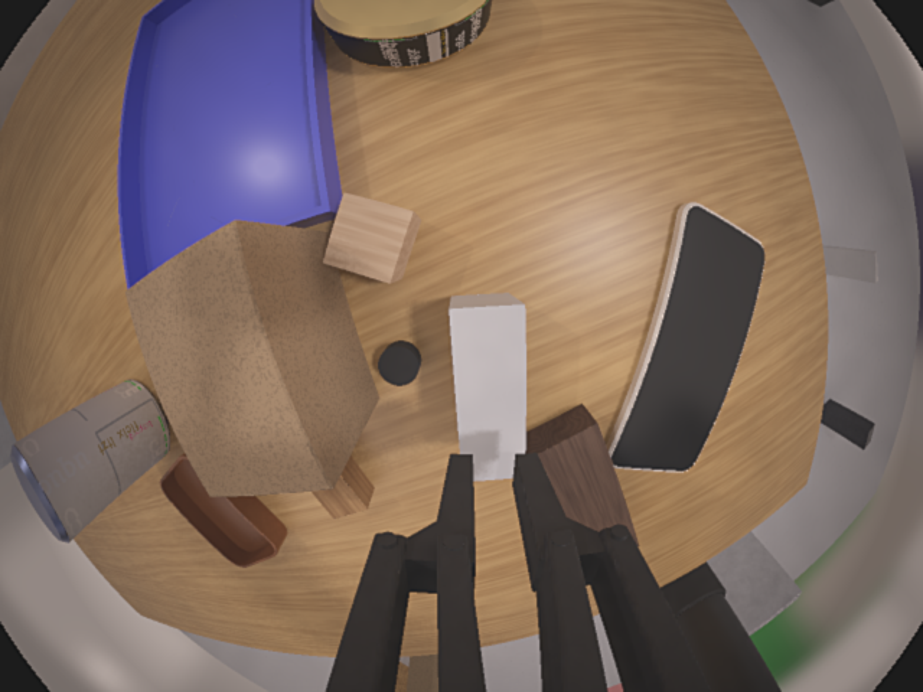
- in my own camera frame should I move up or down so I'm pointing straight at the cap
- Up.
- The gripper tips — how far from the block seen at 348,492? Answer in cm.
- 9.4 cm.
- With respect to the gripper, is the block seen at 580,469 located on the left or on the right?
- Right.
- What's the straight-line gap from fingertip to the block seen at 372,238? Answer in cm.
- 9.5 cm.
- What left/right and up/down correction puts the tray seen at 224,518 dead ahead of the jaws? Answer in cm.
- 19.8 cm to the left and 11.1 cm down.
